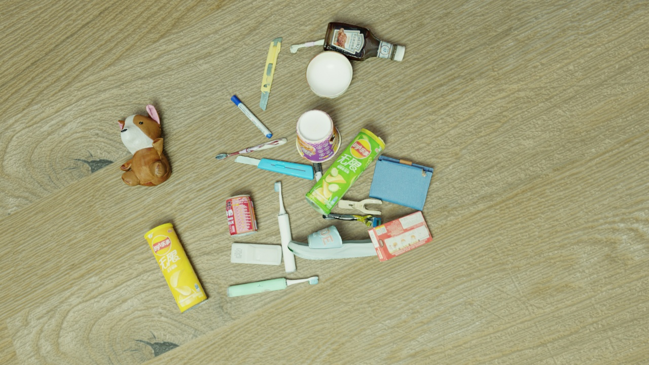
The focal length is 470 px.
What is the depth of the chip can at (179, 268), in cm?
112.9
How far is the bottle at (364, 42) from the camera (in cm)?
113.2
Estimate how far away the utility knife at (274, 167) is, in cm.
115.1
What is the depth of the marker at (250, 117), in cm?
117.3
